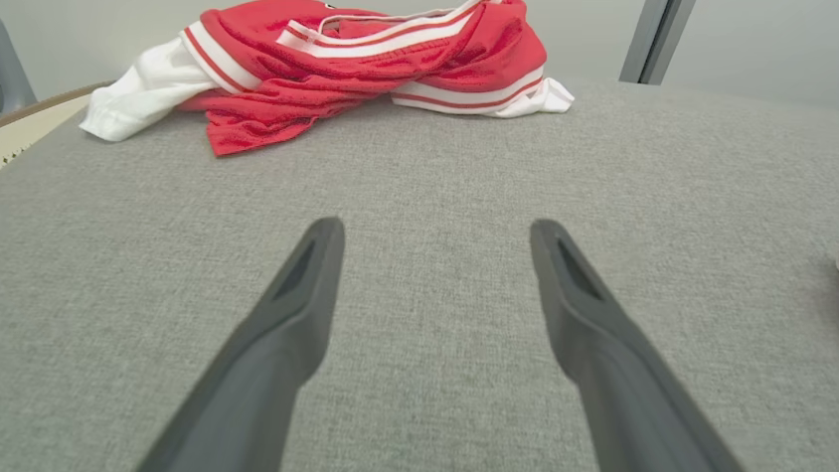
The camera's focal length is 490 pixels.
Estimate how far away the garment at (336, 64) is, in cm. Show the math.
Actual size ≈ 29.9 cm
Edge pixels: (92, 96), (537, 39)
Size in the image = √((537 − 92)² + (96 − 39)²) = 449 px
Depth = focal length × actual size / size in the image = 490 × 29.9 / 449 = 32.6 cm
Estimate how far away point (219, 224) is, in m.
0.234
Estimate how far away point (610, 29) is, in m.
0.672
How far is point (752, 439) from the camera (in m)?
0.169
